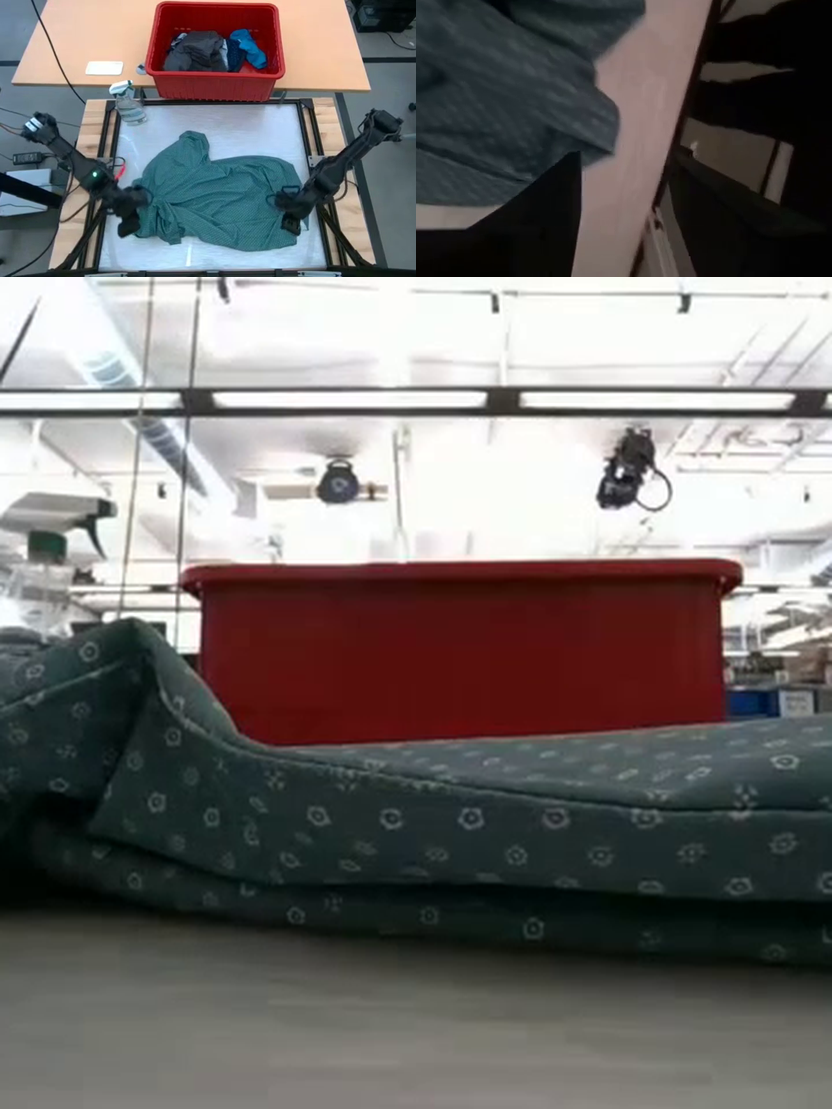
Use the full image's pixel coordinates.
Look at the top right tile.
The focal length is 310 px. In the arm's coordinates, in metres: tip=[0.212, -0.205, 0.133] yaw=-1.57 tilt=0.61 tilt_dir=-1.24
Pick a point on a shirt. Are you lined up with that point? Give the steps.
Shirt: pixel (449, 63)
Where the gripper would land if lowered vertically: (517, 116)
Error right in the picture: about -0.041 m
Error up in the picture: about 0.036 m
Picture right, in the arm's axes = (cos(yaw), sin(yaw)) = (cos(-1.57), sin(-1.57)) = (0.001, -1.000)
Picture up, in the arm's axes = (-sin(yaw), cos(yaw)) = (1.000, 0.001)
Move = error right * picture right + error up * picture up = -0.041 * (0.001, -1.000) + 0.036 * (1.000, 0.001) = (0.036, 0.041) m
Goal = tip + move = (0.212, -0.205) + (0.036, 0.041) = (0.248, -0.164) m
Distance to move = sqrt(0.036^2 + 0.041^2) = 0.055 m
Lined up (within 0.02 m)? 0.055 >= 0.02, so no
